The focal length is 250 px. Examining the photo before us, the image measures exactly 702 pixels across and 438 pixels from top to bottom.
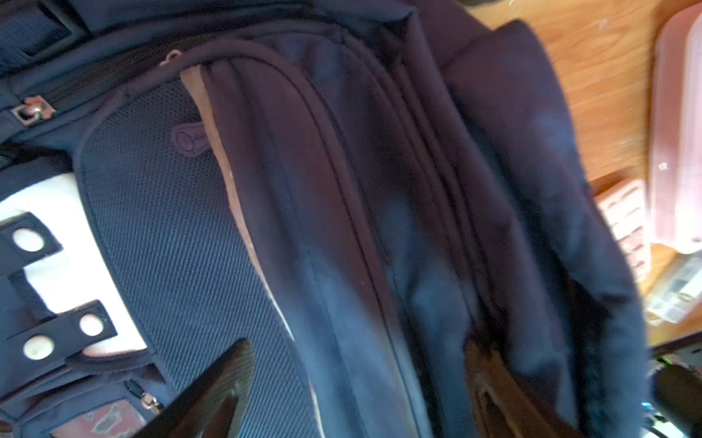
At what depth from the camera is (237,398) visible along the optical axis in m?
0.089

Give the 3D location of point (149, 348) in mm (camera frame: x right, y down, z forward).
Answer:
(-123, 76, 145)

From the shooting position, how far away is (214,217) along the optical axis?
5.07 inches

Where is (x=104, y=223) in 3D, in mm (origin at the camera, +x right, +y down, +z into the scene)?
(-138, 7, 135)

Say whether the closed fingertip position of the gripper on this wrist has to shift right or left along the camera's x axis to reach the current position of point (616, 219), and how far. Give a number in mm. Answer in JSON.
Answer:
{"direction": "right", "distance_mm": 248}

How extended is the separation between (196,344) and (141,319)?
36mm

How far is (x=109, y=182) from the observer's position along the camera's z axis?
0.130 m

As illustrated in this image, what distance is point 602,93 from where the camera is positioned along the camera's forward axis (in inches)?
8.31

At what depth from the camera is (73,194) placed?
5.45 inches

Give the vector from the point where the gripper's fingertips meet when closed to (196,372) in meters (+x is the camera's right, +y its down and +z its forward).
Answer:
(-0.093, 0.037, 0.049)

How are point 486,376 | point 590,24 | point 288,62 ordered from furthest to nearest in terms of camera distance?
point 590,24 > point 288,62 > point 486,376

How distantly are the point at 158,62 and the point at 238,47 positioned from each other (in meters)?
0.048

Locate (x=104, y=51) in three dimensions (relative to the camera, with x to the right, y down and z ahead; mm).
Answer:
(-123, -73, 120)

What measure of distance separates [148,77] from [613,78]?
33.3 cm

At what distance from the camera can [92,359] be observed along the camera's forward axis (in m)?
0.170

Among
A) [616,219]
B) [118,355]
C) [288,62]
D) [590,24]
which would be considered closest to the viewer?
[288,62]

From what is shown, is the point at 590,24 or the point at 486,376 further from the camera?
the point at 590,24

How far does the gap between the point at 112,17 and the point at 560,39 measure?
29.1cm

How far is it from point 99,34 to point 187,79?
2.06 inches

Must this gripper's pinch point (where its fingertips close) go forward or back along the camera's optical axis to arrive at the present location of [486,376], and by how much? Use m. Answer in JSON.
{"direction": "back", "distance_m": 0.021}

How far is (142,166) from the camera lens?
127 millimetres

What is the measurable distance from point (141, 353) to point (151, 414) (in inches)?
2.99

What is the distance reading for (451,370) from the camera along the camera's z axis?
111mm

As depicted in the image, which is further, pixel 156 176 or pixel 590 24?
pixel 590 24

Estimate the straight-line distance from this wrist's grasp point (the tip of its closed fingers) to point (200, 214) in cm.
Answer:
10.0

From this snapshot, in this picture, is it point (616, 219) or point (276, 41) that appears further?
point (616, 219)

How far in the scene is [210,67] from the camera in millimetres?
111
